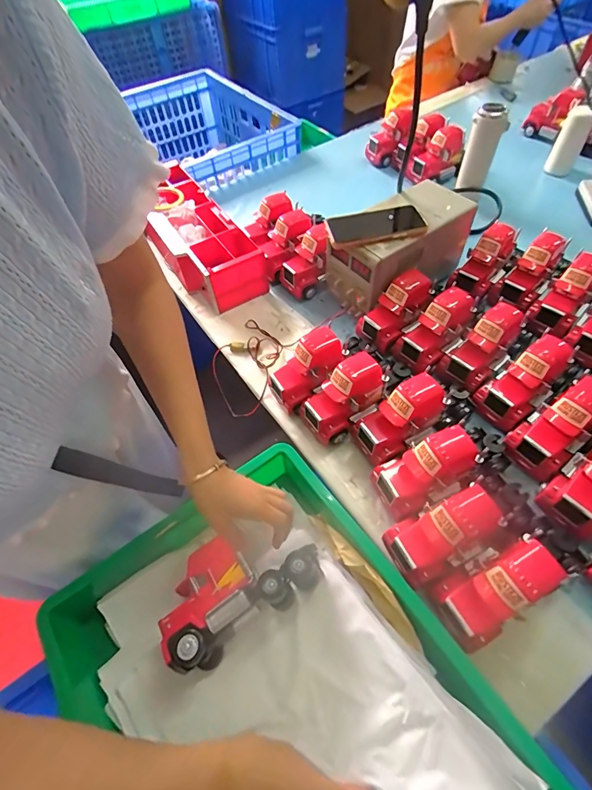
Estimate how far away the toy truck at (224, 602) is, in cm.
47.4
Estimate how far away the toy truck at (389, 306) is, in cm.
67.2
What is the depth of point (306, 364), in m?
0.575
